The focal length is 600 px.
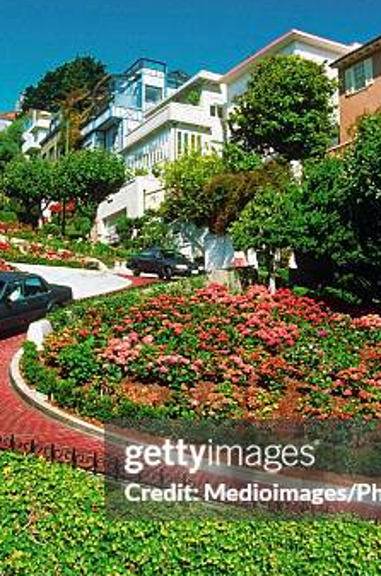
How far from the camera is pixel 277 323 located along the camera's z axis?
532 inches

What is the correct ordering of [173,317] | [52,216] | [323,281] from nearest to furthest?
[173,317] < [323,281] < [52,216]

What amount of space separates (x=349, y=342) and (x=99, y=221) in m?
40.8

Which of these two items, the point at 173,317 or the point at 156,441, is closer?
the point at 156,441

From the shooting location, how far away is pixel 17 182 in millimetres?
42447

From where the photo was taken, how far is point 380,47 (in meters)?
31.0

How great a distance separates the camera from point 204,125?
156ft

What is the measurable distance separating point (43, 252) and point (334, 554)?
91.2 ft

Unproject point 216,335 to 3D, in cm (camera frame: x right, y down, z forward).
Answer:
(53, 99, 1256)

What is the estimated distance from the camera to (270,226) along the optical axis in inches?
786

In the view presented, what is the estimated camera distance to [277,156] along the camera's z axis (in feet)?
121

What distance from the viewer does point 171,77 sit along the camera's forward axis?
205ft

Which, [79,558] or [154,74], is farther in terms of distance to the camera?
[154,74]

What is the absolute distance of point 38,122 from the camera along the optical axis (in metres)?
79.0

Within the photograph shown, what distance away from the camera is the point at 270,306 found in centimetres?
1548

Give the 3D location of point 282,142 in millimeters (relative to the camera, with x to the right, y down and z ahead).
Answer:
(5643, -8899, 37156)

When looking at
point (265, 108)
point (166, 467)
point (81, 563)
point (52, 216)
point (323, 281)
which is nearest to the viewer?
point (81, 563)

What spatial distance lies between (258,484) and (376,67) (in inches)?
1150

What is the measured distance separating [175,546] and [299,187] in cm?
1788

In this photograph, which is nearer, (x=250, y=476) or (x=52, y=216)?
(x=250, y=476)

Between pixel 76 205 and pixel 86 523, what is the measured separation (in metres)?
41.8

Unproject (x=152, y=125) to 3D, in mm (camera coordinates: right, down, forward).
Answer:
(-3054, -13163, 49116)

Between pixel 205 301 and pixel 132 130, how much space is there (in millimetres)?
41083
